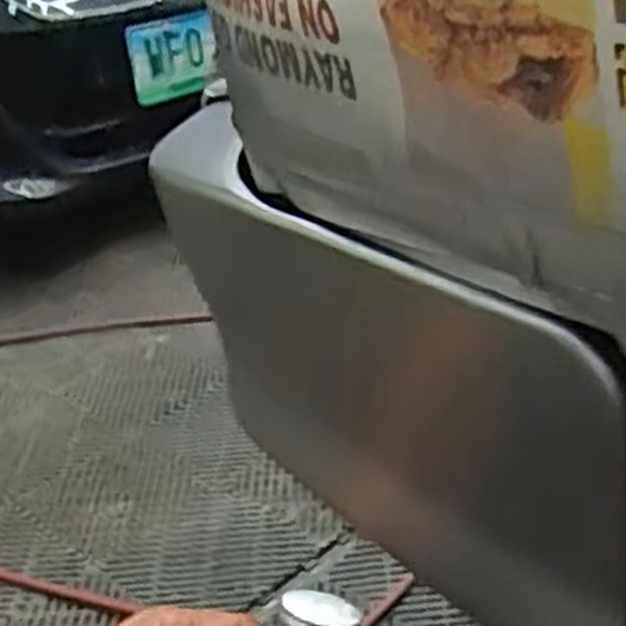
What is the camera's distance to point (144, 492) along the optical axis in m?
1.35

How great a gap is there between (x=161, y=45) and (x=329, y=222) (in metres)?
1.61

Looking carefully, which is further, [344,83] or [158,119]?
[158,119]

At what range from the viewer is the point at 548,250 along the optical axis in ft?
0.87

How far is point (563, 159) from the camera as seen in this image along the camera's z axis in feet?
0.80

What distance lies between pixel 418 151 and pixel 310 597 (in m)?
0.76

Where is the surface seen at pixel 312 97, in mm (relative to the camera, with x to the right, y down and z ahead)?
(0, -68, 317)

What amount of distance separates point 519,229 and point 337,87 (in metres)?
0.08

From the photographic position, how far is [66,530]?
50.85 inches

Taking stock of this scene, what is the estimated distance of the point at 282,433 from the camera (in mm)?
468

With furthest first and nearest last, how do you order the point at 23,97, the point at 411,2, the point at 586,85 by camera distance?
1. the point at 23,97
2. the point at 411,2
3. the point at 586,85

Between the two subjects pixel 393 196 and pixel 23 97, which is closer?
pixel 393 196

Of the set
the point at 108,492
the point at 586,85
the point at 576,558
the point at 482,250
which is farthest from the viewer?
the point at 108,492

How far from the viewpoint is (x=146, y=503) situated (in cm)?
132.2

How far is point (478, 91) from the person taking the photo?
25.4 cm

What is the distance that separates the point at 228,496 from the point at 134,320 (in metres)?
0.55

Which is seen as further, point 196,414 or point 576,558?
point 196,414

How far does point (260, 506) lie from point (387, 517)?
87.9 centimetres

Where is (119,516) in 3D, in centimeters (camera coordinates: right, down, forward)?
(-25.9, 27.3, 131.1)

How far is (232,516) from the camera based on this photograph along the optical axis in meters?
1.27

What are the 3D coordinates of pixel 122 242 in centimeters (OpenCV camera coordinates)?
(-34.6, -12.7, 182.6)

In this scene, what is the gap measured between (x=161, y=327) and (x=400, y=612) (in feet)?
2.63

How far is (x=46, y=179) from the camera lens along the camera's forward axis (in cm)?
180.1
